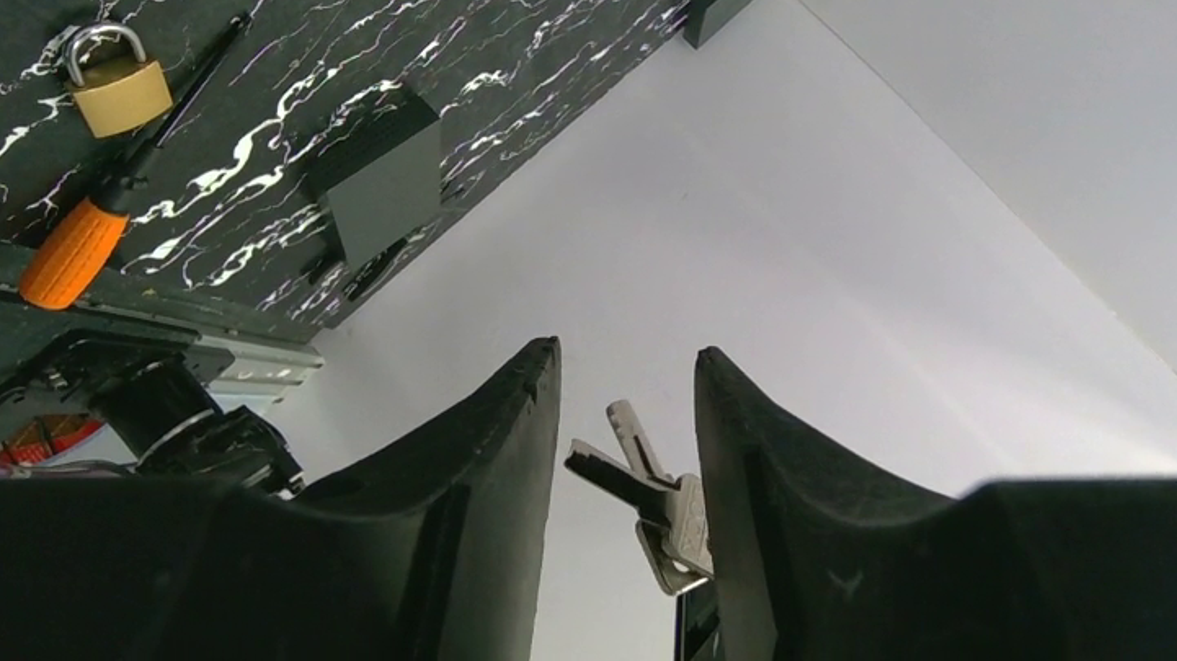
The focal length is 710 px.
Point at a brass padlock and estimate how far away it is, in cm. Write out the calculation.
Pixel: (119, 90)
Edges: (88, 27), (139, 125)
Size in the image = sqrt((139 - 88)^2 + (125 - 27)^2) = 110 px
Physical size: about 5.0 cm
Distance = focal length * physical size / size in the image = 710 * 5.0 / 110 = 32.3 cm
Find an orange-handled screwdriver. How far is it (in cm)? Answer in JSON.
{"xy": [72, 257], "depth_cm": 35.4}
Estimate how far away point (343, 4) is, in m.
0.390
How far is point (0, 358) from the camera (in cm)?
41.0
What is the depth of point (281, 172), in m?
0.472
